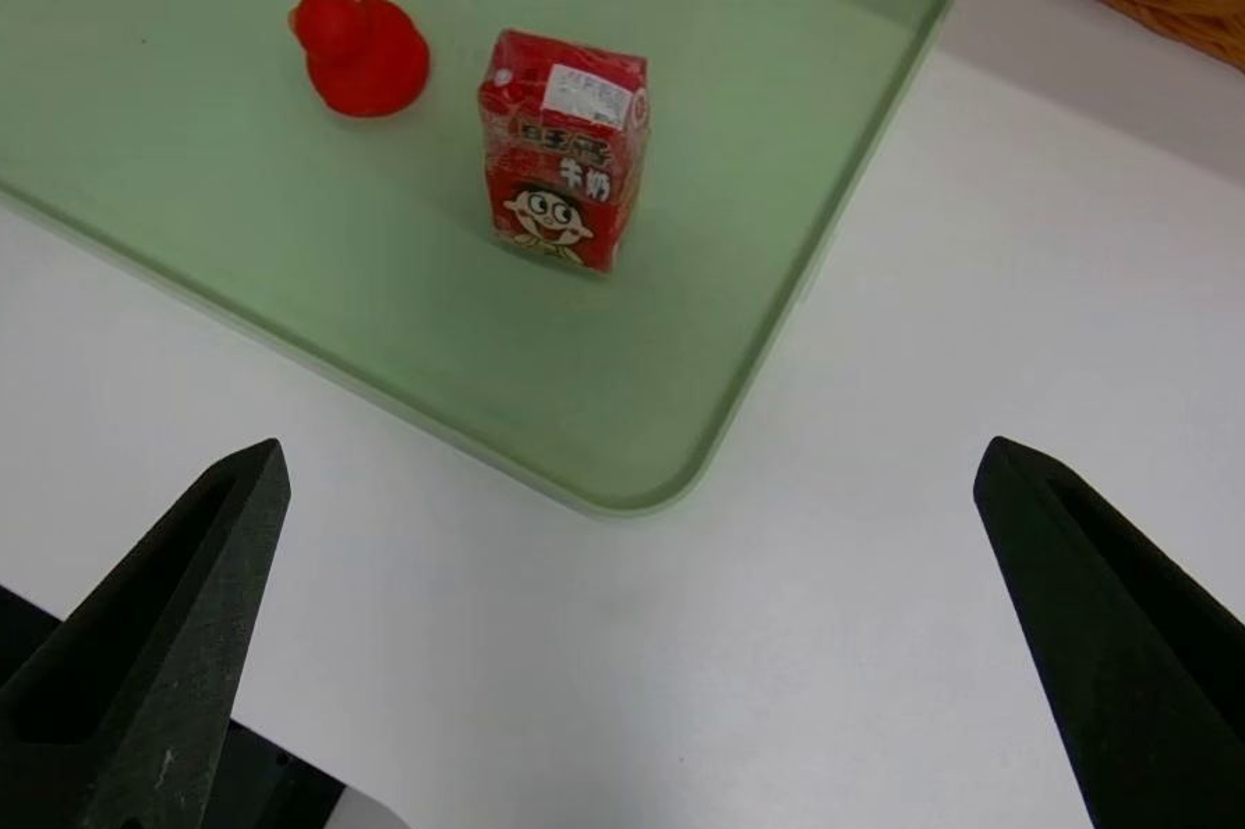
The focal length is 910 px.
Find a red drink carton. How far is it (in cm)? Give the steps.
Pixel: (565, 99)
Edge pixels: (483, 135), (640, 169)
Span in the image = sqrt((640 - 483)**2 + (169 - 135)**2) = 161 px
Actual span ~ 5.2 cm
Depth = focal length * actual span / span in the image = 910 * 5.2 / 161 = 29.4 cm
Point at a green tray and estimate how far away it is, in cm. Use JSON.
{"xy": [126, 109], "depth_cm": 37.6}
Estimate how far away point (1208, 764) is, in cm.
7.3
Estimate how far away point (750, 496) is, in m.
0.353
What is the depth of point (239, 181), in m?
0.371
